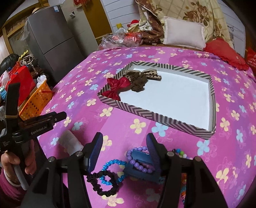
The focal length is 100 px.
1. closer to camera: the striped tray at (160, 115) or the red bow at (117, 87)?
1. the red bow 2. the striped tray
2.
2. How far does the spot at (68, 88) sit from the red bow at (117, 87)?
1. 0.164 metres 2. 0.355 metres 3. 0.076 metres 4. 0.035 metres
2.
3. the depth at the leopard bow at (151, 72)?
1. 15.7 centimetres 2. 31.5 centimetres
2.
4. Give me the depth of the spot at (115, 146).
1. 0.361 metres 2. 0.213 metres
2.
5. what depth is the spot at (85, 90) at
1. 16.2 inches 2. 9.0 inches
1.
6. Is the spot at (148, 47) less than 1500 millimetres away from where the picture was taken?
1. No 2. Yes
2.
